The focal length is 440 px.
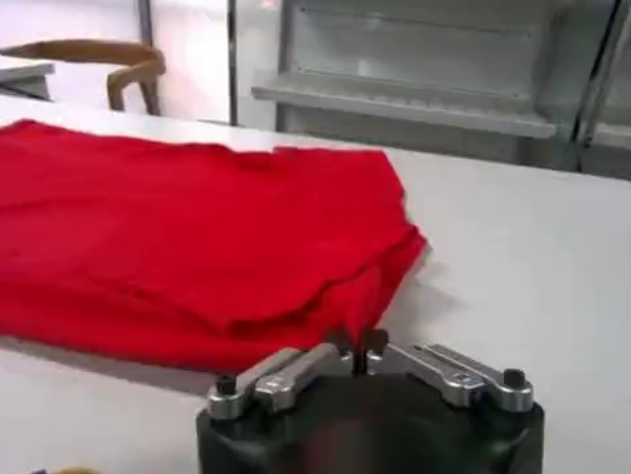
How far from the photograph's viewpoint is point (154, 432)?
205 mm

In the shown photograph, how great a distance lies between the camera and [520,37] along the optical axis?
141.1cm

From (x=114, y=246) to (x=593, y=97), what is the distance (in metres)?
1.157

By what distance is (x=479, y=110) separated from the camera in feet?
4.239

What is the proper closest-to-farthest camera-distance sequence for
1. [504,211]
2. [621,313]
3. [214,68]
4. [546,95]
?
1. [621,313]
2. [504,211]
3. [546,95]
4. [214,68]

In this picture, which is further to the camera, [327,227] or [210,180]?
[210,180]

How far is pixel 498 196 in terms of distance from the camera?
49.9cm

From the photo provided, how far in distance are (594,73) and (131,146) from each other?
1065 mm

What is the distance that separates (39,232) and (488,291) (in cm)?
34.5

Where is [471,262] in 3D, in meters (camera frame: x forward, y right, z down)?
(0.357, 0.130, 0.022)

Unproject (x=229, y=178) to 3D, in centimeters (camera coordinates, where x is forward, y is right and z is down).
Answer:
(47.2, -9.0, -6.2)

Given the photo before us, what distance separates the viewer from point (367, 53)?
155.7 cm

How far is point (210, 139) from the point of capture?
62.2 cm

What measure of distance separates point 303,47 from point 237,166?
1273 mm

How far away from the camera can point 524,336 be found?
10.88 inches

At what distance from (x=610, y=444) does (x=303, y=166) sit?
1.276ft

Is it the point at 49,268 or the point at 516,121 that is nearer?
the point at 49,268

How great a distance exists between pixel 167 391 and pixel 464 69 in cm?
154.9

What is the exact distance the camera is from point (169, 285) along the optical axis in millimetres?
284

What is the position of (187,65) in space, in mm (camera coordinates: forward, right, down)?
(1997, -568, -760)

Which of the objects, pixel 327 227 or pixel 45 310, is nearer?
pixel 45 310

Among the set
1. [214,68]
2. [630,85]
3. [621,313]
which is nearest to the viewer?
[621,313]

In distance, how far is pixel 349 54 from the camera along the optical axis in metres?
1.577
